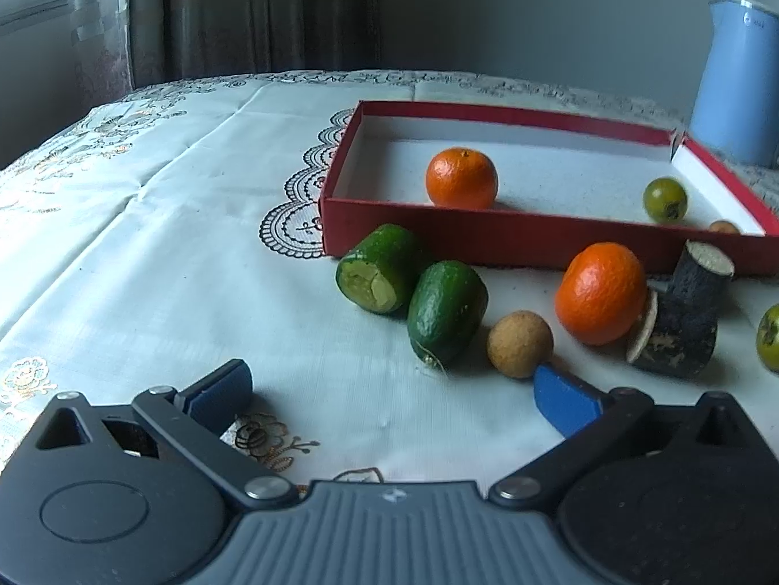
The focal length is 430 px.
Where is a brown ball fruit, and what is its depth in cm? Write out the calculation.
Location: (519, 343)
Endpoints: (495, 369), (544, 319)
Span in pixels = √((544 - 495)² + (369 - 319)²) = 70 px
True span ≈ 2.6 cm
Depth = focal length · true span / span in pixels = 430 · 2.6 / 70 = 16.0 cm
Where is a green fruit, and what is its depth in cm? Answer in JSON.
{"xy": [665, 199], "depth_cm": 24.9}
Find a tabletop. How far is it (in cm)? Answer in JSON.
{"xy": [148, 241], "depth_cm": 22.7}
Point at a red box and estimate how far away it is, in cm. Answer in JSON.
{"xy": [549, 241], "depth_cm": 20.2}
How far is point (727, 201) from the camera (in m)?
0.274
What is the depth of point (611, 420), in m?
0.079
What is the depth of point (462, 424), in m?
0.141
